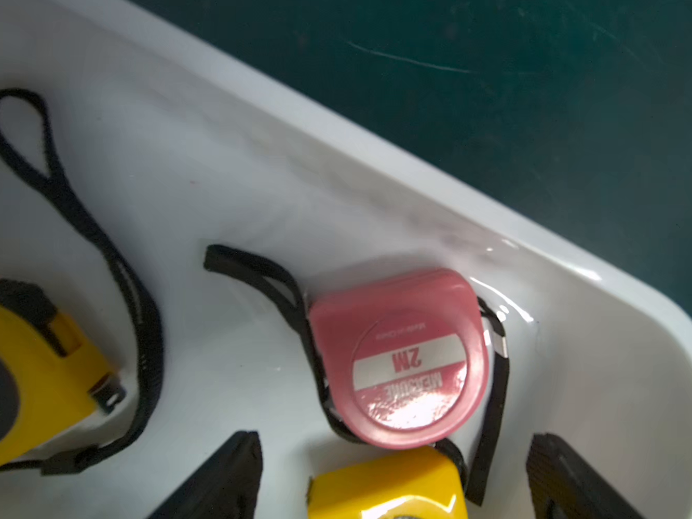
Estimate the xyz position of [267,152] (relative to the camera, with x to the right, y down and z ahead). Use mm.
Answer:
(-27, -36, 130)

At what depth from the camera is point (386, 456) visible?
0.146 metres

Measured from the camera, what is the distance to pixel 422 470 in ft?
0.437

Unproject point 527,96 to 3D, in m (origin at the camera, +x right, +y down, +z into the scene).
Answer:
(0.070, -0.059, 0.125)

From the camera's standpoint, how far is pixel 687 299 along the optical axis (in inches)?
5.39

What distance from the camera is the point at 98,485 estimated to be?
15.1cm

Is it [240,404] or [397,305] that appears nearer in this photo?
[397,305]

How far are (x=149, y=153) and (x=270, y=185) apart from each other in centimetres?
4.1

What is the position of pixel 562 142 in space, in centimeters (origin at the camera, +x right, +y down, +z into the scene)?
(8.6, -4.4, 12.7)

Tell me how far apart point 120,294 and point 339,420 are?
9.1cm

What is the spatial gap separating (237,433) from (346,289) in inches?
2.33

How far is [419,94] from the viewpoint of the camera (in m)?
0.126

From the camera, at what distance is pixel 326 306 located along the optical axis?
0.124 m

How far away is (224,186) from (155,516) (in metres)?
0.093

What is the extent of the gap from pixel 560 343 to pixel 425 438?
0.062 metres

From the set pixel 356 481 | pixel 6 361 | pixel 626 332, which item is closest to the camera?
pixel 626 332

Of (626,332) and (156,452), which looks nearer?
(626,332)

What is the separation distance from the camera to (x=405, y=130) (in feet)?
0.422

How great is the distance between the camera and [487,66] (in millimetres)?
124

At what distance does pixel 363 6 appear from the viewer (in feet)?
0.401

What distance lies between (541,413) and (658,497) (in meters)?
0.048

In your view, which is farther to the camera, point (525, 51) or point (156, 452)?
point (156, 452)

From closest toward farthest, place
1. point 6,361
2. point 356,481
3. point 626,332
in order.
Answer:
point 626,332 < point 6,361 < point 356,481
